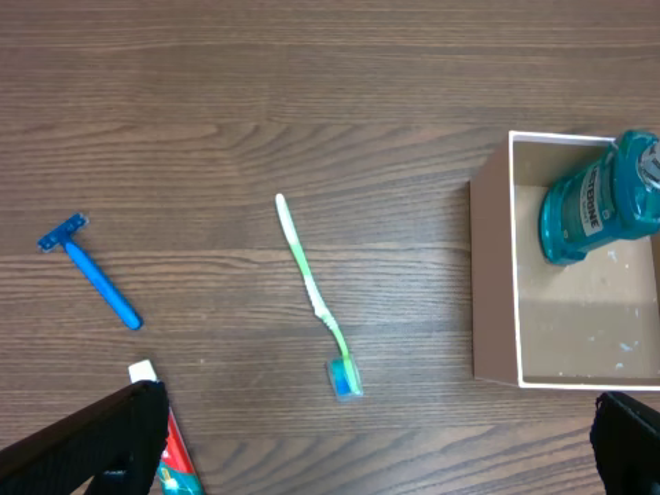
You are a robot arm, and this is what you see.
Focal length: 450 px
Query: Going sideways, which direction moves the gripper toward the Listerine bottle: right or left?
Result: right
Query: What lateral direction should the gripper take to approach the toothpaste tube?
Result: left
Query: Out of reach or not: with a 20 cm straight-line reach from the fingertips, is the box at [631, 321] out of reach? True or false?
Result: true
